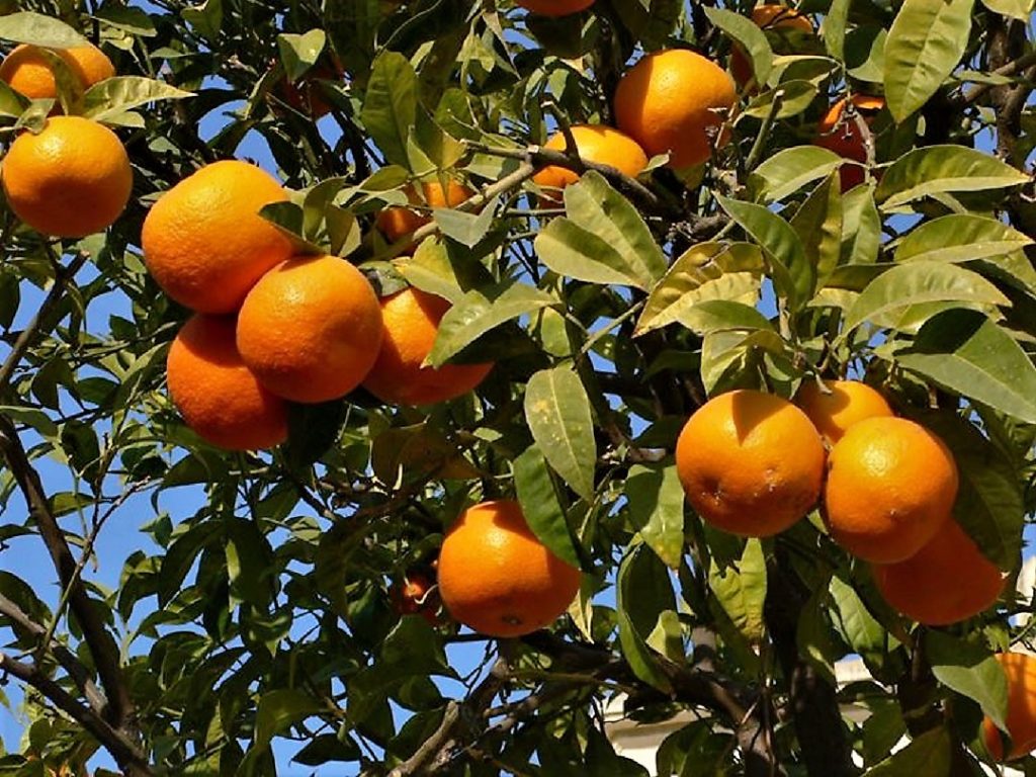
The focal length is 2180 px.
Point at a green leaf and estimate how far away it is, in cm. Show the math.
Position in the image: (920, 291)
Endpoints: (850, 308), (990, 283)
Span in the image = sqrt((990 - 850)^2 + (308 - 283)^2) = 142 px
Physical span ≈ 6.6 cm
Distance from the camera = focal length * physical span / span in the image = 2180 * 6.6 / 142 = 101.3 cm
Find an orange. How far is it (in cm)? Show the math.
Position in the image: (214, 236)
Endpoints: (173, 298), (258, 168)
Span in the image = sqrt((258 - 173)^2 + (298 - 168)^2) = 155 px
Physical span ≈ 7.6 cm
Distance from the camera = focal length * physical span / span in the image = 2180 * 7.6 / 155 = 106.9 cm
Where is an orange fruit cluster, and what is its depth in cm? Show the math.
Position in the image: (277, 315)
Endpoints: (144, 231), (433, 402)
Span in the image = sqrt((433 - 144)^2 + (402 - 231)^2) = 336 px
Physical span ≈ 16.4 cm
Distance from the camera = focal length * physical span / span in the image = 2180 * 16.4 / 336 = 106.4 cm
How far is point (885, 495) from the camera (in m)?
0.971
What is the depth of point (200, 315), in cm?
110.3
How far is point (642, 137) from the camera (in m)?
1.279
